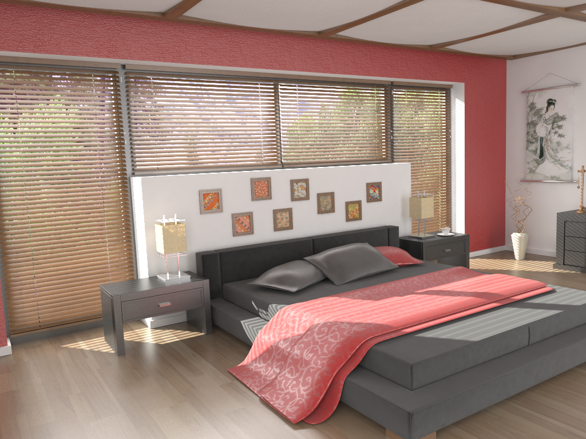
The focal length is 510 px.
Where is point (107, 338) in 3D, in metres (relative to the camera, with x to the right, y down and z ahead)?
(-1.36, 0.88, 3.72)

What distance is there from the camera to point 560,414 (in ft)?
8.10

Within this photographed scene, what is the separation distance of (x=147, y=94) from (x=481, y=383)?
10.8 feet

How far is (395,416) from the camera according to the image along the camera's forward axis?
7.36ft

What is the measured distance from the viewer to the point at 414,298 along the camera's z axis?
330cm

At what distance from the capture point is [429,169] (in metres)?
6.10

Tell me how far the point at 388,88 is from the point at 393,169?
3.08ft

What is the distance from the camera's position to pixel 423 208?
519cm

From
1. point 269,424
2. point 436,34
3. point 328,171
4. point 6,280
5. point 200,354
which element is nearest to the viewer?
point 269,424

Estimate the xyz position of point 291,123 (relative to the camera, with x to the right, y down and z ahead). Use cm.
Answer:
(-1, -94, 492)

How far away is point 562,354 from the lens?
279 cm

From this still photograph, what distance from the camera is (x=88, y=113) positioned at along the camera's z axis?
3923 mm

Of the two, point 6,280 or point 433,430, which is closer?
point 433,430

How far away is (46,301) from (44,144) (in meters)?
1.19

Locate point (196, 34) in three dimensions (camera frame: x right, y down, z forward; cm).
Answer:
(-79, -152, 416)

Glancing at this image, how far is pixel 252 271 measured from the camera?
14.1 feet

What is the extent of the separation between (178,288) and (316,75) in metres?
2.56

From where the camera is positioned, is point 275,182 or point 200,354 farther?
point 275,182

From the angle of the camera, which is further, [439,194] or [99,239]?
[439,194]

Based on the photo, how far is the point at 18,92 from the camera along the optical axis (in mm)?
3661

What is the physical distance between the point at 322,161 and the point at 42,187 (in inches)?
102

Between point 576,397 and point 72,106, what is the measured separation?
3.83 m

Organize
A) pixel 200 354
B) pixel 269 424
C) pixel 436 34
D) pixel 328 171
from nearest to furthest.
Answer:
pixel 269 424, pixel 200 354, pixel 436 34, pixel 328 171
